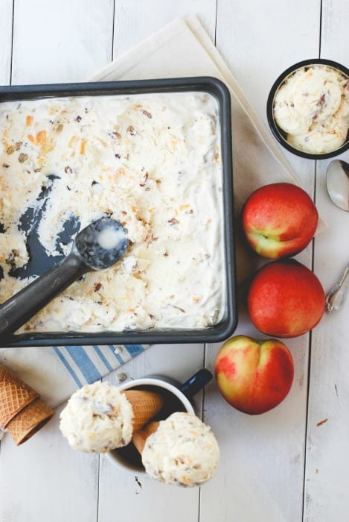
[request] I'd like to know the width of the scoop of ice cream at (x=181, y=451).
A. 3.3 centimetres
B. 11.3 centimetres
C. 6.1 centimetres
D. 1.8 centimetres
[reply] C.
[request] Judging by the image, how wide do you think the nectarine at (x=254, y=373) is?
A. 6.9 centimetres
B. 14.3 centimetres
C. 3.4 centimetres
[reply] A.
